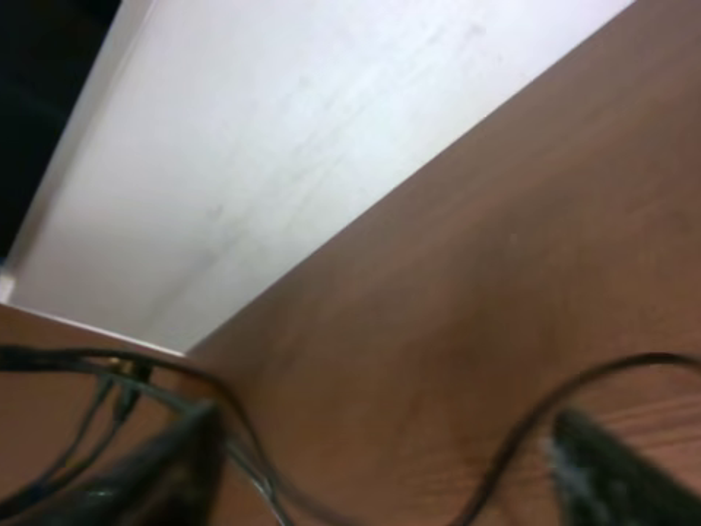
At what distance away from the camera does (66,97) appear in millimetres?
1251

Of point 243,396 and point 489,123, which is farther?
point 243,396

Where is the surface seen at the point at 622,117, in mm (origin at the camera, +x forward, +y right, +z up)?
(417, 252, 135)

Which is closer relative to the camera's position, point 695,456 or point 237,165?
point 695,456

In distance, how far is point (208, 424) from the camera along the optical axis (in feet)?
0.298

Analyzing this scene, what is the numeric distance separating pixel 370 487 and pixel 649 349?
31.2 cm

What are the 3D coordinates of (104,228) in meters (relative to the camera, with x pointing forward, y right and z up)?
(0.783, -0.388, 0.055)

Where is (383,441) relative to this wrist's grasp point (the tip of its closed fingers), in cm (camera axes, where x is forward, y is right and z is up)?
(41.3, 2.8, -15.7)

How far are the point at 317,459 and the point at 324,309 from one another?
8.42 inches

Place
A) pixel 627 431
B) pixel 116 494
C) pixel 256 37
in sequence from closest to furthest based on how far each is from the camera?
pixel 116 494, pixel 627 431, pixel 256 37

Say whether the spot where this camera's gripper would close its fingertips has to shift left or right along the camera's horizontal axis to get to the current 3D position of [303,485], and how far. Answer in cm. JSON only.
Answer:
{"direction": "left", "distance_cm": 6.5}

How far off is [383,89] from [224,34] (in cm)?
18.3

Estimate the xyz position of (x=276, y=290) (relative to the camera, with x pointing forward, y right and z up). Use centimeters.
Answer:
(87.9, -13.2, -4.9)

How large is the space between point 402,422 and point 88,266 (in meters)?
0.657

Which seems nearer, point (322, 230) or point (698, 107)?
point (698, 107)

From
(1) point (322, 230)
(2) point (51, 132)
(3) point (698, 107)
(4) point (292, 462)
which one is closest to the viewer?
(3) point (698, 107)

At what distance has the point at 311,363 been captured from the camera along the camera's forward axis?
684 millimetres

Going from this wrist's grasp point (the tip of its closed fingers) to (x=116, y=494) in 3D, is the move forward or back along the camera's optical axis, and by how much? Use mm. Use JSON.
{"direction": "back", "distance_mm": 31}

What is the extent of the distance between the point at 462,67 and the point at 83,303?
0.842 metres

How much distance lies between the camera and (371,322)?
608 mm

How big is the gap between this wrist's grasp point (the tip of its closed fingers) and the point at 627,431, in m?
0.300

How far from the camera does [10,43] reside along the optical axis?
1.227 metres

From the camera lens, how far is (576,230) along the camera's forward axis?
41.3cm

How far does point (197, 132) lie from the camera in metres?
0.623

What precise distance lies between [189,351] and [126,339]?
134 mm

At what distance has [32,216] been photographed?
79.4cm

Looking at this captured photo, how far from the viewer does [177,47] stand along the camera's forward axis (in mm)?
530
